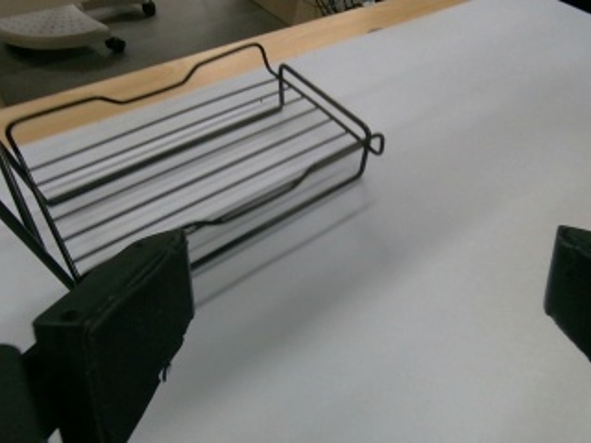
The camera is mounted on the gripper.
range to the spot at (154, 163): 31.0 cm
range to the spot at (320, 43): 47.1 cm
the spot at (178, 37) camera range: 166.7 cm
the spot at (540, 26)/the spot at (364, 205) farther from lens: the spot at (540, 26)
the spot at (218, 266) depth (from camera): 25.1 cm
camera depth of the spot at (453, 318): 22.4 cm
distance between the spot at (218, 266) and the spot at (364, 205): 10.8 cm
